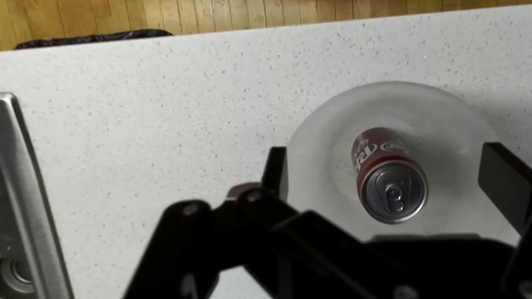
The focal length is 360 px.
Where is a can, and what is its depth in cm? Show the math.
Pixel: (393, 187)
Endpoints: (358, 194), (411, 158)
Size in the image = sqrt((411 - 358)**2 + (194 - 158)**2) = 64 px
Physical size ~ 4.7 cm
Distance = focal length * physical size / size in the image = 360 * 4.7 / 64 = 26.4 cm
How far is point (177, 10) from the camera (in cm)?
119.3
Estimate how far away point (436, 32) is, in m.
0.36
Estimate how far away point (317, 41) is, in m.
0.36
